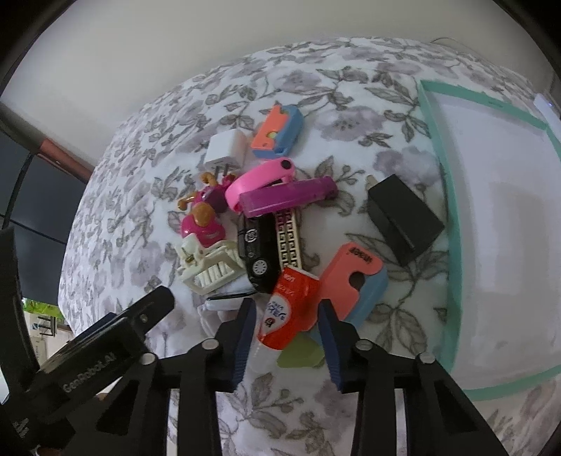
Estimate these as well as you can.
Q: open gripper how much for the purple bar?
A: 0.8 inches
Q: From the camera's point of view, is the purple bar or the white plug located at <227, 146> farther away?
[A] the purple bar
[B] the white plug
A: B
